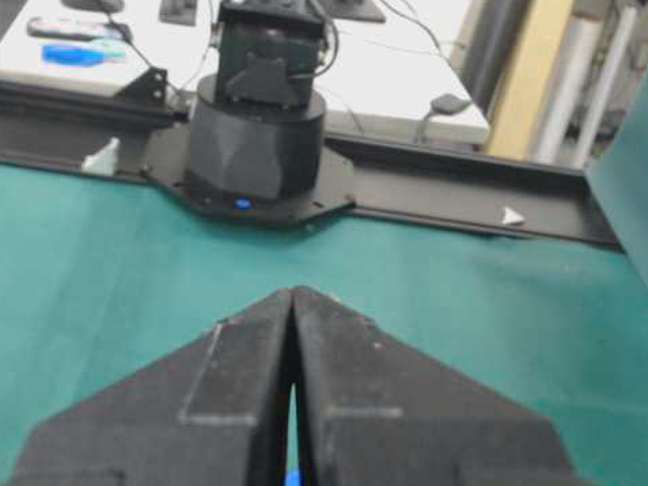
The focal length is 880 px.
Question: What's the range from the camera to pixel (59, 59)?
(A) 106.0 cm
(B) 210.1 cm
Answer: (A) 106.0 cm

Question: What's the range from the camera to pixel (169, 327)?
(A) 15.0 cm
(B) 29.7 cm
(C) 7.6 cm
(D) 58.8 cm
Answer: (D) 58.8 cm

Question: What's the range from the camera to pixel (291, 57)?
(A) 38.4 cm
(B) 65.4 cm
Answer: (B) 65.4 cm

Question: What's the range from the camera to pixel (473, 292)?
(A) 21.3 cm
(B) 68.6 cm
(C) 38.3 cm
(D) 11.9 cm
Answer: (B) 68.6 cm

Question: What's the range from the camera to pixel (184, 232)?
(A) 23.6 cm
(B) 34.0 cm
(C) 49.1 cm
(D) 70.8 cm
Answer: (D) 70.8 cm

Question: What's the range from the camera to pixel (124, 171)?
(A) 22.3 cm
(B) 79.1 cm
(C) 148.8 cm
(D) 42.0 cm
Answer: (B) 79.1 cm

